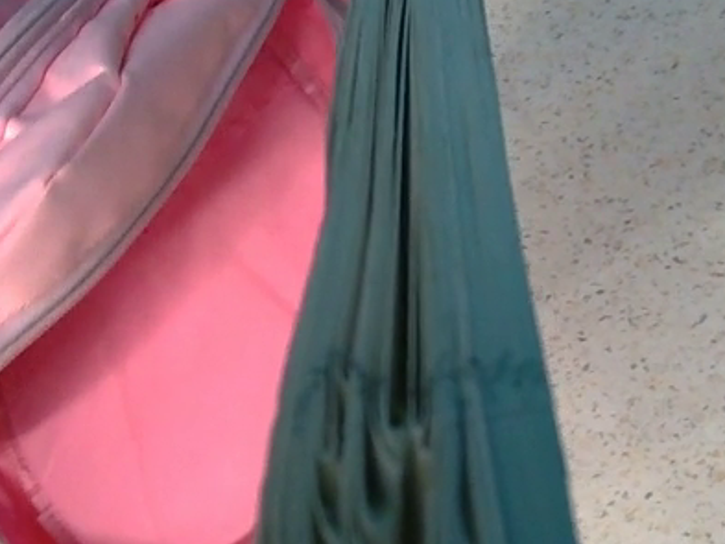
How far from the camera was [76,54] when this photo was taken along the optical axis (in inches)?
9.46

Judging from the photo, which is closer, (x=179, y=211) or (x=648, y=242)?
(x=648, y=242)

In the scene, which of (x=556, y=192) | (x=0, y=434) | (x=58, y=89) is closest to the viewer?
(x=58, y=89)

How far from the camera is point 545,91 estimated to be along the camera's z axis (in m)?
0.350

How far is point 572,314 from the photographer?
0.320m

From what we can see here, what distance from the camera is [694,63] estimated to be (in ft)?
1.027

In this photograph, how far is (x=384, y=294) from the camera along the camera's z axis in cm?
6.9

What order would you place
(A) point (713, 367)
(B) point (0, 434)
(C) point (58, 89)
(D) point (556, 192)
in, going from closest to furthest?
(C) point (58, 89), (A) point (713, 367), (D) point (556, 192), (B) point (0, 434)

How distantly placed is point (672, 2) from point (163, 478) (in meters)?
0.340

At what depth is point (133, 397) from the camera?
387 millimetres

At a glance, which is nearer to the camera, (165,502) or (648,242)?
(648,242)

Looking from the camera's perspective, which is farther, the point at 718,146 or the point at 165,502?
the point at 165,502

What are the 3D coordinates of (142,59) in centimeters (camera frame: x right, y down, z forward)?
(-7.2, -7.0, 24.5)

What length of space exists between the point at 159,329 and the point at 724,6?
313 mm

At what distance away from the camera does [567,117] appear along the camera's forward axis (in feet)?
1.119

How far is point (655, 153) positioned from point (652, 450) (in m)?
0.130

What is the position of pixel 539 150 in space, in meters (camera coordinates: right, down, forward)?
(0.086, -0.059, 0.345)

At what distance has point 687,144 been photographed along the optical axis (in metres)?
0.308

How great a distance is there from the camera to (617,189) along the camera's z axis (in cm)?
32.1

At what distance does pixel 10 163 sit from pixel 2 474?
0.822ft

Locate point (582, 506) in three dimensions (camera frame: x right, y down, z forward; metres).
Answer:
(0.094, 0.100, 0.300)

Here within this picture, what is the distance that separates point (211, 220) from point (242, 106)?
0.060 meters
